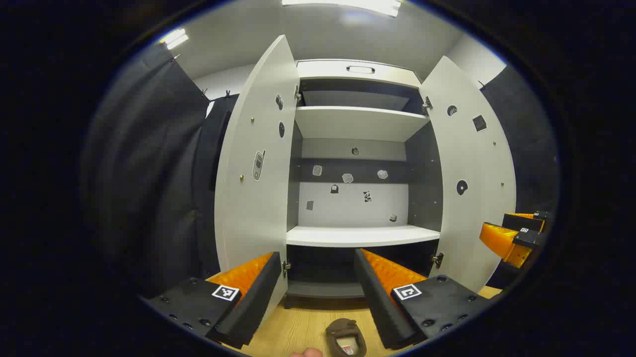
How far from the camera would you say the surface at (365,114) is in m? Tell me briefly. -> I'd say 0.494 meters.
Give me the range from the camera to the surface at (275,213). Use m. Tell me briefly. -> Approximately 0.331 meters.
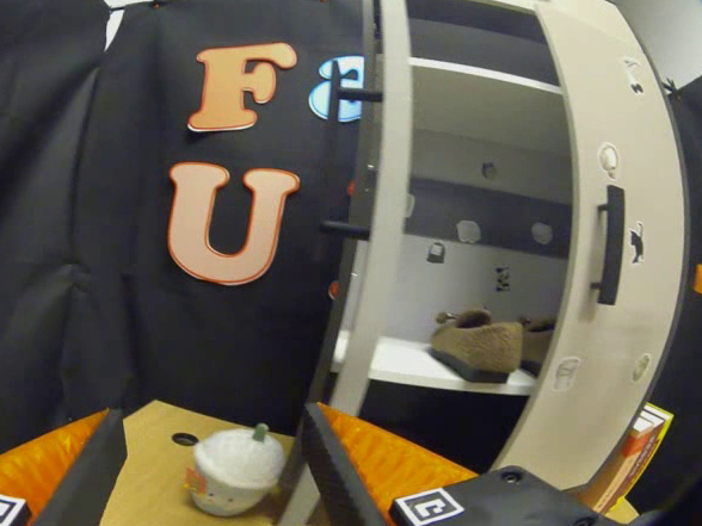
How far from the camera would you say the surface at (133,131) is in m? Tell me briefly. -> I'd say 0.833 meters.
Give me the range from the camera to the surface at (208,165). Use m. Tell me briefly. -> Approximately 0.859 meters.
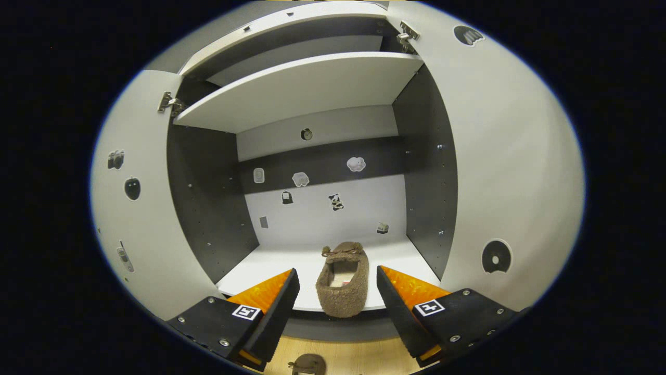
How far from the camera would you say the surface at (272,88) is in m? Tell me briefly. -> I'd say 0.237 meters.
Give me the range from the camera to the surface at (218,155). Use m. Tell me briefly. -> Approximately 0.377 meters.
